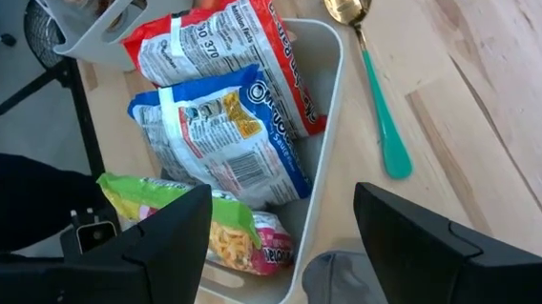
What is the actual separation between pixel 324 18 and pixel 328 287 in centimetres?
23.8

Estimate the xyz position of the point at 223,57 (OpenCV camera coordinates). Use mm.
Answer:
(-32, -63, 206)

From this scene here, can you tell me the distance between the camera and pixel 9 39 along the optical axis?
5.558 feet

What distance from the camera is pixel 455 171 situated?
9.58 inches

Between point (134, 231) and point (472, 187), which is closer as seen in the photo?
point (134, 231)

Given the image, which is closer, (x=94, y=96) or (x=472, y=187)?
(x=472, y=187)

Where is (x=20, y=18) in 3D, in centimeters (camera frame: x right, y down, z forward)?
(-142.6, -76.0, 169.9)

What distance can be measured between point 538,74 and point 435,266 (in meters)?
0.237

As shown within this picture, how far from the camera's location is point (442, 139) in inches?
9.75

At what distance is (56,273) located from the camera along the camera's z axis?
3.6 centimetres

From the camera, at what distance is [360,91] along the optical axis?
27.1 cm

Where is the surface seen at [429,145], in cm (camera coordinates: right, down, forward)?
(12.6, -0.5, 25.0)

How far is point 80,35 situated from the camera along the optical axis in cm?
32.9

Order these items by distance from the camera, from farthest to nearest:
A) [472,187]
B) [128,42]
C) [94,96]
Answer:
[94,96], [472,187], [128,42]

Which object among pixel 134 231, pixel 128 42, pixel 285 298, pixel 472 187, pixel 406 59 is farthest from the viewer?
pixel 406 59

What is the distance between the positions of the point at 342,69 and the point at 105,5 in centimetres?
28.3

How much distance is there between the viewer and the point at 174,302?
73 millimetres

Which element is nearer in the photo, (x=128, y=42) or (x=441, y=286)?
(x=441, y=286)

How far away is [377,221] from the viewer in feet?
0.324

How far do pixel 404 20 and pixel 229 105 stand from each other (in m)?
0.172

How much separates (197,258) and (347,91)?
222 mm

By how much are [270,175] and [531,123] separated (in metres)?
0.194

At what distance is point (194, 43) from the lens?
0.657 feet
